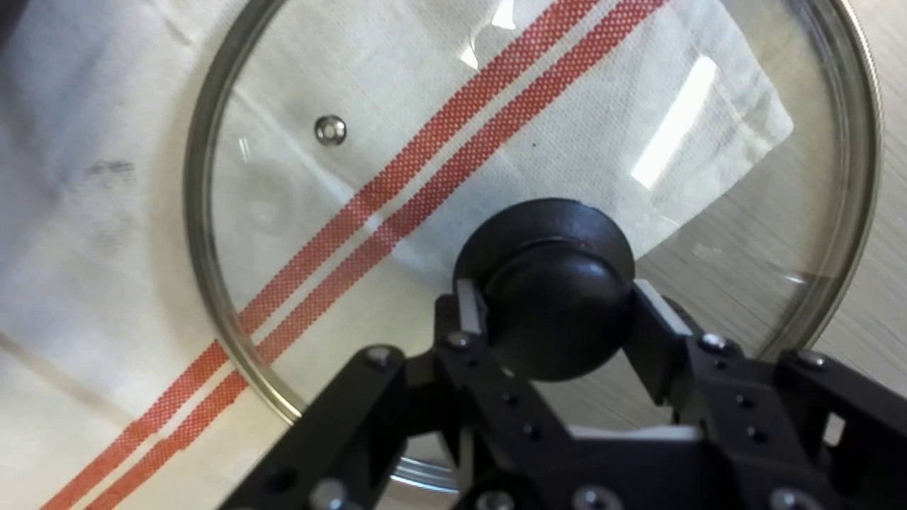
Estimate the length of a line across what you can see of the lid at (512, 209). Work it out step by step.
Actual size ~ 24.3 cm
Opposite edges: (187, 209), (871, 209)
Apparent size = 871 - 187 = 684 px
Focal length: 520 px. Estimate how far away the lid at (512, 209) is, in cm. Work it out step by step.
Depth = focal length * actual size / apparent size = 520 * 24.3 / 684 = 18.5 cm
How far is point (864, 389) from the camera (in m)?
0.109
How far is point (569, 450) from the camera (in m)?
0.086
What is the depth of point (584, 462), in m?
0.081
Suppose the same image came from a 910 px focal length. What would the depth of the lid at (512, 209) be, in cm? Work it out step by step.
Depth = focal length * actual size / apparent size = 910 * 24.3 / 684 = 32.3 cm
